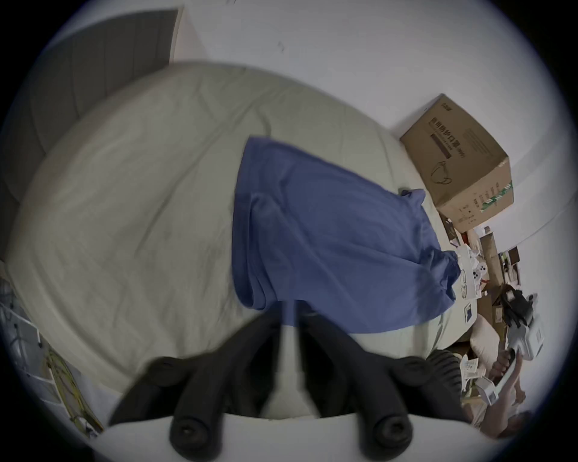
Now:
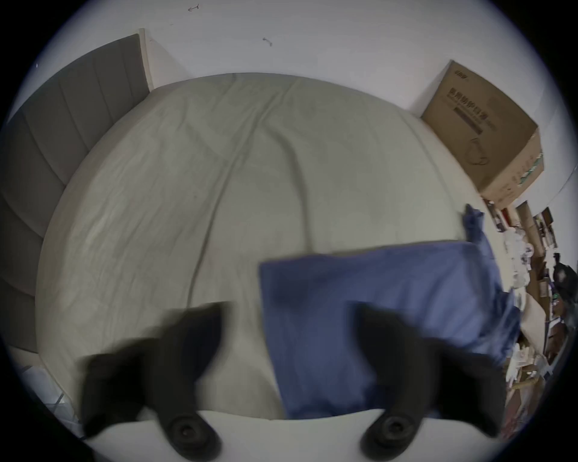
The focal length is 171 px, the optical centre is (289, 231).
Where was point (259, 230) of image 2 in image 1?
[233, 164]
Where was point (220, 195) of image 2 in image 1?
[213, 141]
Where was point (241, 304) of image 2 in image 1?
[209, 200]
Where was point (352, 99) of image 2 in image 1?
[336, 108]
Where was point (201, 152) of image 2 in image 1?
[206, 115]
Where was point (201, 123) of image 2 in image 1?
[210, 96]
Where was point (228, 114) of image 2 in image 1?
[232, 95]
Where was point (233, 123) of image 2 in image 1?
[234, 103]
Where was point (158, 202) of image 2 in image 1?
[169, 137]
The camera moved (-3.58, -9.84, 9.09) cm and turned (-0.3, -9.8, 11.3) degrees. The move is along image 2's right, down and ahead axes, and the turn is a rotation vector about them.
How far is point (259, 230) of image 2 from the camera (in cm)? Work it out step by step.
In image 1: (233, 164)
Lens distortion: too large to triangulate
Depth by eye ≈ 19.3 cm
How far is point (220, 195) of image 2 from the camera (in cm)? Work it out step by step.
In image 1: (213, 141)
Lens distortion: too large to triangulate
Depth by eye ≈ 20.8 cm
